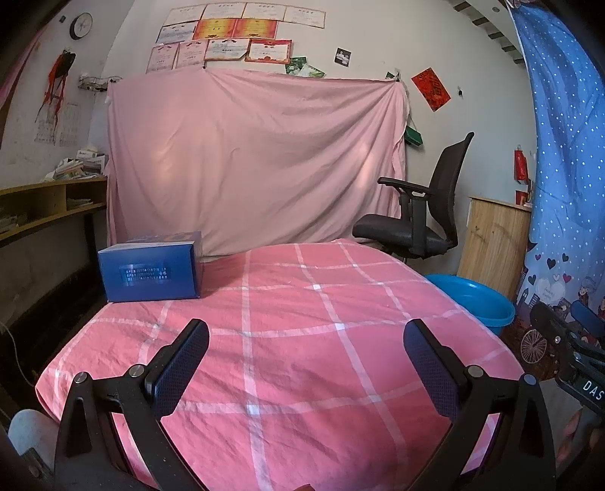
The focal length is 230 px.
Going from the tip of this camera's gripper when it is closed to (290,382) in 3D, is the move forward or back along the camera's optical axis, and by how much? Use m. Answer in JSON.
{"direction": "forward", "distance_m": 0.048}

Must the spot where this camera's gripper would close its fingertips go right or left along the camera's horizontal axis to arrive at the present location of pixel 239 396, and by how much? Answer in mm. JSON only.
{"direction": "left", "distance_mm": 51}

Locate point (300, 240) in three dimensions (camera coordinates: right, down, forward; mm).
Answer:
(-22, -83, 1399)

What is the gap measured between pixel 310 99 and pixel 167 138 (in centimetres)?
85.9

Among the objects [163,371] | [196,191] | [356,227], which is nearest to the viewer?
[163,371]

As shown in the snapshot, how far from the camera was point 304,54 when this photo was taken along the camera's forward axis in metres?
1.07

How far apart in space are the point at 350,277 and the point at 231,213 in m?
1.03

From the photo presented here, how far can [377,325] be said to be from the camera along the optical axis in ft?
0.85

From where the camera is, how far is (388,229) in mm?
894

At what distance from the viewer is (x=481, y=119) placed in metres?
1.46

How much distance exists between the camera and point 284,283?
1.150ft

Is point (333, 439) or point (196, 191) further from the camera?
point (196, 191)

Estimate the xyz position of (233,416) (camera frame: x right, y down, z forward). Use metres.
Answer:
(-0.053, 0.122, 0.138)

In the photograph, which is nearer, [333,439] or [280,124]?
[333,439]

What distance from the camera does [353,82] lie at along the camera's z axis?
116.3 cm

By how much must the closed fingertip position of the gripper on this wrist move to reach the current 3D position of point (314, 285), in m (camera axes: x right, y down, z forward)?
(0.017, 0.012, 0.219)

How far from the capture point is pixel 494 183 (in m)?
1.68

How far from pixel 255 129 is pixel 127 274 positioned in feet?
3.83

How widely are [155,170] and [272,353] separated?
51.04 inches

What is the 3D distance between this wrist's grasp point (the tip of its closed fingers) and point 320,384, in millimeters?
94

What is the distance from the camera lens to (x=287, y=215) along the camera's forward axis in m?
1.33

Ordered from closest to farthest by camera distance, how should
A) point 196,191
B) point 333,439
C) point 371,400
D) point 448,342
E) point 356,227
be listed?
1. point 333,439
2. point 371,400
3. point 448,342
4. point 356,227
5. point 196,191

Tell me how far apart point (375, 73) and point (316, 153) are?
0.80 m

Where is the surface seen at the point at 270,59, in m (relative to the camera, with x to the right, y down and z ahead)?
(-0.202, -1.204, 1.040)

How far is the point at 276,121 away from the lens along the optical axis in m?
1.16

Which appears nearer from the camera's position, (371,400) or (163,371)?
(163,371)

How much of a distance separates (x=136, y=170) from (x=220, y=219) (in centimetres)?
61.1
